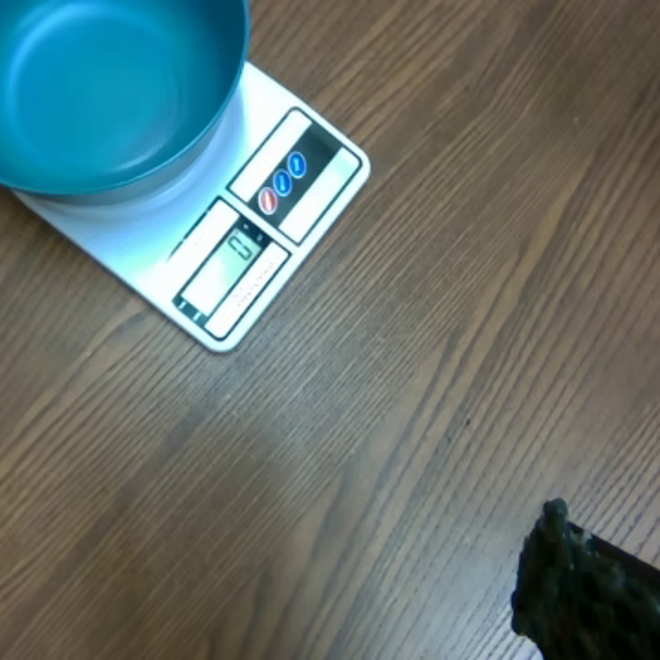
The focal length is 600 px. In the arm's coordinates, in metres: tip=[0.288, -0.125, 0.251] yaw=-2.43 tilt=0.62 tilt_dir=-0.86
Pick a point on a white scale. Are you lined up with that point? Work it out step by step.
White scale: pixel (209, 241)
Spot straight below the gripper: (244, 462)
Gap right in the image ≈ -0.021 m
Gap up in the image ≈ 0.126 m
Image right, in the arm's axes = (cos(yaw), sin(yaw)) = (cos(-2.43), sin(-2.43)) = (-0.757, -0.653)
Image up, in the arm's axes = (-sin(yaw), cos(yaw)) = (0.653, -0.757)
Move = gap right · image right + gap up · image up = -0.021 · (-0.757, -0.653) + 0.126 · (0.653, -0.757) = (0.098, -0.082) m
Goal = tip + move = (0.288, -0.125) + (0.098, -0.082) = (0.386, -0.207) m
Distance to move = √(0.098² + (-0.082)²) = 0.128 m
Lined up (within 0.02 m)? 0.128 ≥ 0.02, so no
